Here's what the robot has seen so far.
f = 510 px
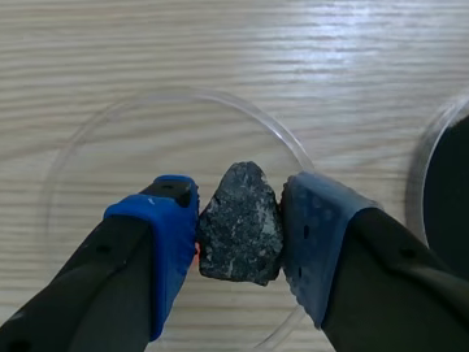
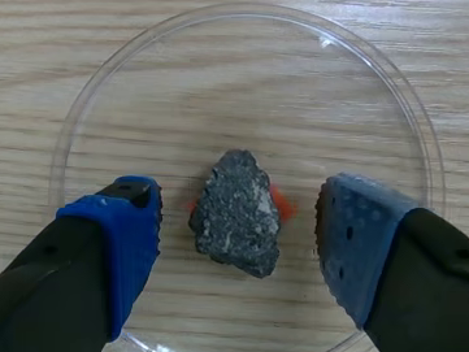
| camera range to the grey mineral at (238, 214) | 108 millimeters |
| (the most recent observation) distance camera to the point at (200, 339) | 132 millimeters |
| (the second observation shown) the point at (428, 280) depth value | 97 millimeters |
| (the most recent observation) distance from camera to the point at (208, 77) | 125 millimeters |
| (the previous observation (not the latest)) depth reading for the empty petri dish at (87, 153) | 167 millimeters |
